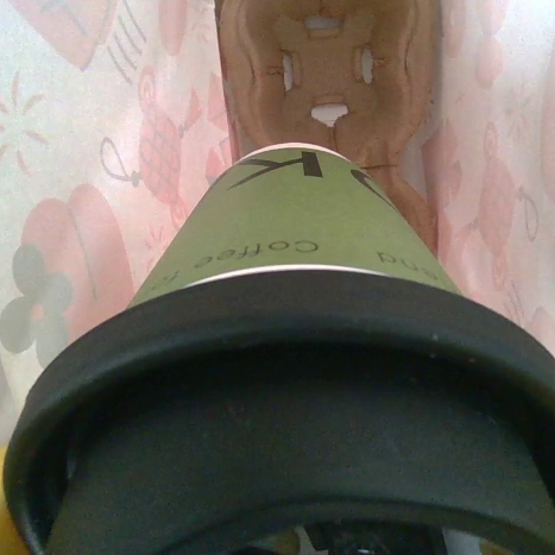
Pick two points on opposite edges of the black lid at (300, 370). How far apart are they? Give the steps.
Physical size ~ 2.8 cm
Edges: (300, 271), (300, 523)
Size in pixels = 523 - 271 = 252 px
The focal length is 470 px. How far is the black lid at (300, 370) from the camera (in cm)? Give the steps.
Distance = focal length * physical size / size in pixels = 470 * 2.8 / 252 = 5.2 cm
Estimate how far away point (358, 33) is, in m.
0.242
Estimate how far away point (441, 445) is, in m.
0.050
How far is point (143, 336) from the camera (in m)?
0.053
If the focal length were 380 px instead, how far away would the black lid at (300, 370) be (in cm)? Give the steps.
Distance = focal length * physical size / size in pixels = 380 * 2.8 / 252 = 4.2 cm
